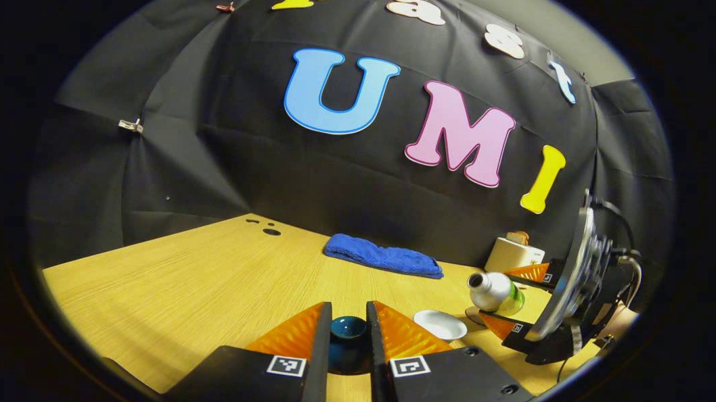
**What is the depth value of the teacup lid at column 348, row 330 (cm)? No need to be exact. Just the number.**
11

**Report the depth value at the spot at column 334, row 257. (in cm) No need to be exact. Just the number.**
57

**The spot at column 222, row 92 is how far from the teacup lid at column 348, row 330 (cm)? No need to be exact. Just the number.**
79

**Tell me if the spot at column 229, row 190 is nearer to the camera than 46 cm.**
No

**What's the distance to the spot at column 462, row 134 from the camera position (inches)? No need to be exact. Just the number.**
25

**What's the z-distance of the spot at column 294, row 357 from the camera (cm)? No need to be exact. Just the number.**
7

